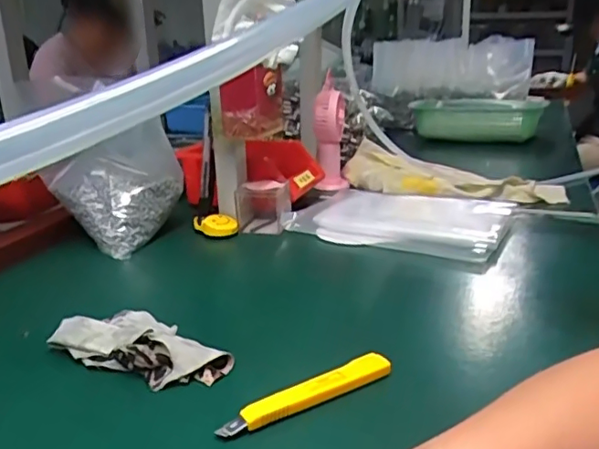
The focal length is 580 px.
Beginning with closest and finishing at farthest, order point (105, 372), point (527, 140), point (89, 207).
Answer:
point (105, 372) → point (89, 207) → point (527, 140)

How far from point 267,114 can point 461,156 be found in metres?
0.640

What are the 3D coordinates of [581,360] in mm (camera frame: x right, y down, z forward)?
(157, 76, 315)

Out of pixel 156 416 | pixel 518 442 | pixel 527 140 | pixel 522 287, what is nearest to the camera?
pixel 518 442

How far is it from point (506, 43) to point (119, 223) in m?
1.057

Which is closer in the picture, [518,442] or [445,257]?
[518,442]

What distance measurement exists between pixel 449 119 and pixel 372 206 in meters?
0.580

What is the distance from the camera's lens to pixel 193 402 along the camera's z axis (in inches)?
15.64

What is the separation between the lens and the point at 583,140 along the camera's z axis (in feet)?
6.661

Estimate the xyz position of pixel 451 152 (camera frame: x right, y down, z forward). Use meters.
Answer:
(0.324, -0.153, 1.218)

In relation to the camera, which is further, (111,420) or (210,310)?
(210,310)

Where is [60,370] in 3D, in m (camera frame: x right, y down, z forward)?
(-0.183, 0.112, 0.449)

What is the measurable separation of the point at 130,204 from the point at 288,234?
19.0cm

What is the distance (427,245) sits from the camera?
2.077 feet

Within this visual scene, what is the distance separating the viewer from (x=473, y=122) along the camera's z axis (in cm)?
121.7

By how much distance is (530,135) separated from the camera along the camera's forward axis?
1.223m

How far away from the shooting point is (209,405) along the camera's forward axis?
393 mm

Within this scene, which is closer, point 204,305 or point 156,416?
point 156,416

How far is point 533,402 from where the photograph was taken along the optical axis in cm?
28.4

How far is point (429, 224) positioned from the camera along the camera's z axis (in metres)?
0.668

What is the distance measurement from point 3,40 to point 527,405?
789 millimetres

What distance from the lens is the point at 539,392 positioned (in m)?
0.292

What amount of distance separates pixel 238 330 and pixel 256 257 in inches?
4.56
